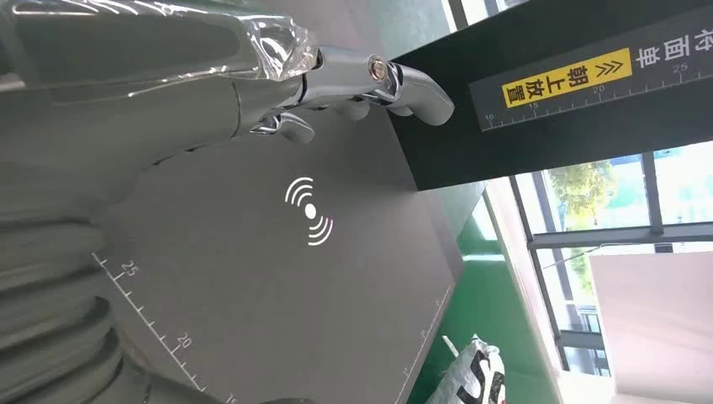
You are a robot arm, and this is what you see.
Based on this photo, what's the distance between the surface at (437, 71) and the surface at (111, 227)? roughly 24 centimeters
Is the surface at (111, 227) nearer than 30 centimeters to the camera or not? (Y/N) Y
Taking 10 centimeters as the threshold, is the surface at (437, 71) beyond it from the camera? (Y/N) Y
